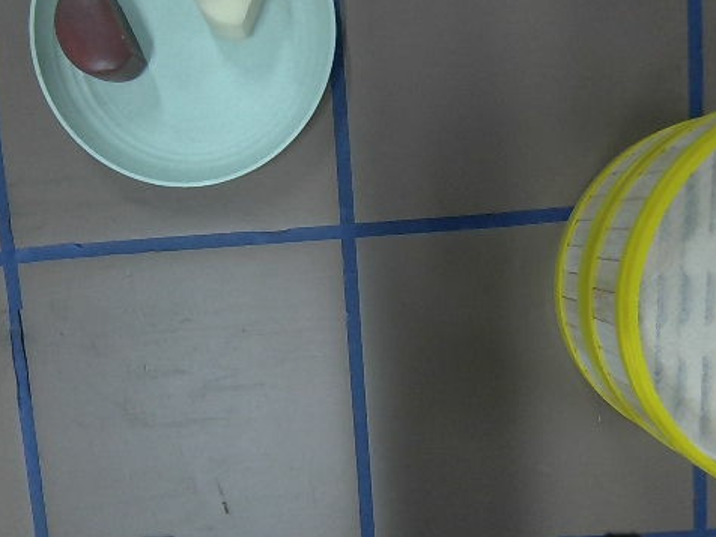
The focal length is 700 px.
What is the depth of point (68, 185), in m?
0.490
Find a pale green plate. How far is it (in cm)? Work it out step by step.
Pixel: (214, 107)
Opposite edges: (33, 62), (331, 62)
Span in the image = 331 - 33 = 298 px
True span ~ 19.6 cm
Distance from the camera = focal length * true span / span in the image = 700 * 19.6 / 298 = 46.0 cm
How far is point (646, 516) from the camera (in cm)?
50.4
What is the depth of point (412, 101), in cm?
47.8
